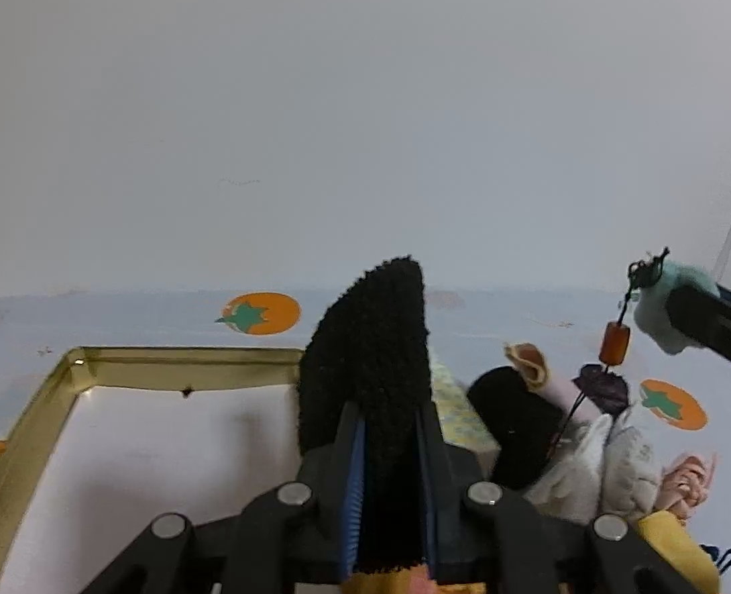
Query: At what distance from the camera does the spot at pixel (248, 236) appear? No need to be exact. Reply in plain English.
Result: The depth of the spot at pixel (248, 236) is 44 cm.
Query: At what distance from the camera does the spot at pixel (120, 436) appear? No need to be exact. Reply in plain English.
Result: The depth of the spot at pixel (120, 436) is 22 cm.
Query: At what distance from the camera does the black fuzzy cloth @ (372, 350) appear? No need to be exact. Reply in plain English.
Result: The depth of the black fuzzy cloth @ (372, 350) is 12 cm.
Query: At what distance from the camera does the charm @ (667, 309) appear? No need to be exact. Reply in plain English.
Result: The depth of the charm @ (667, 309) is 12 cm.
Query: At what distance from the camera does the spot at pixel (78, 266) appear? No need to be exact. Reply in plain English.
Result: The depth of the spot at pixel (78, 266) is 41 cm.
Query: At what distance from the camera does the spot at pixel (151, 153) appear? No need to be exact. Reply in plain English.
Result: The depth of the spot at pixel (151, 153) is 38 cm.
